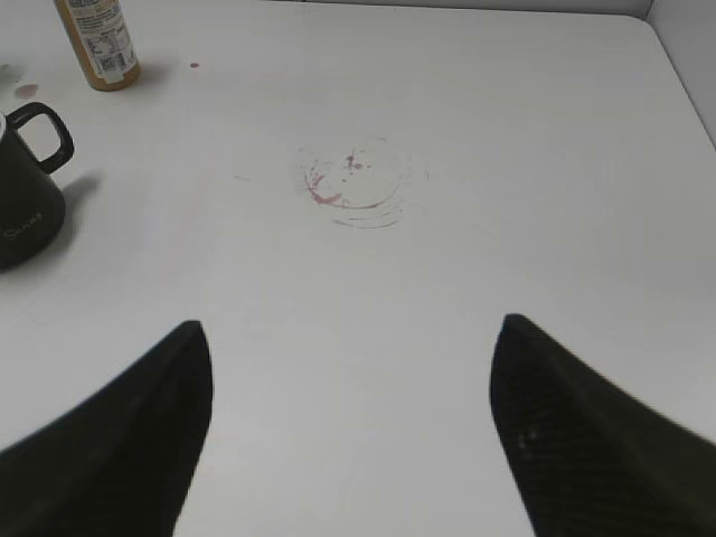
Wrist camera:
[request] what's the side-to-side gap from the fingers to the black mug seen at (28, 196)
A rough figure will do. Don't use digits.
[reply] Left by twenty-two centimetres
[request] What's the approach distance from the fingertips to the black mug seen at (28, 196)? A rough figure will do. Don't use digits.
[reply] Twenty-seven centimetres
